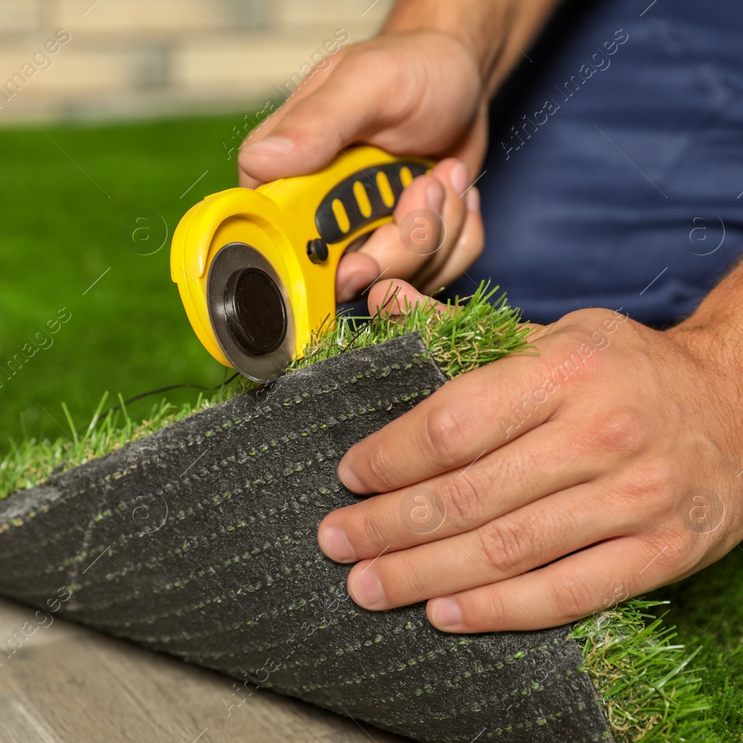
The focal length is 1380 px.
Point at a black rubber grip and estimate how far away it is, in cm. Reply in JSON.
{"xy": [372, 194], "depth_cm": 56.0}
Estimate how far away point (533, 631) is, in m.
0.44
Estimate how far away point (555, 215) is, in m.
0.72
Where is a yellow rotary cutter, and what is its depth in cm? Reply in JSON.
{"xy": [280, 255], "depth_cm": 49.6}
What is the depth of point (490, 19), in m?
0.65
